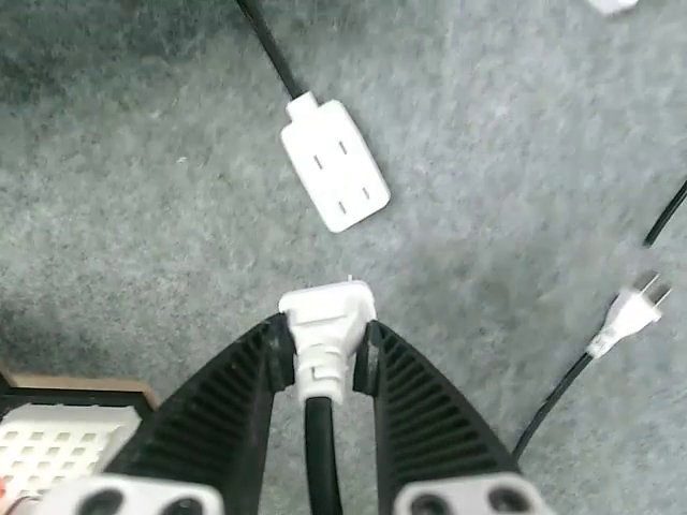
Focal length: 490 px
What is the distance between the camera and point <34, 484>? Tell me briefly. Point <34, 484> sits about 226 millimeters away.
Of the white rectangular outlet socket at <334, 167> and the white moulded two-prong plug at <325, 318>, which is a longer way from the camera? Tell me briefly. The white rectangular outlet socket, I'd say.
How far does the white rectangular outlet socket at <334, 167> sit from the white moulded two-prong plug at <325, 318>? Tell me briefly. It comes to 102 millimeters.
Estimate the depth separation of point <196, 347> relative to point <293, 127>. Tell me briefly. About 32 millimeters.
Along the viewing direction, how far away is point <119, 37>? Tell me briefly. Maybe 200 millimeters.
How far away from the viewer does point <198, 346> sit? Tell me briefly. It's 243 millimeters away.
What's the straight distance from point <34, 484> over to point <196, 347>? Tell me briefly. Best guess: 95 millimeters.
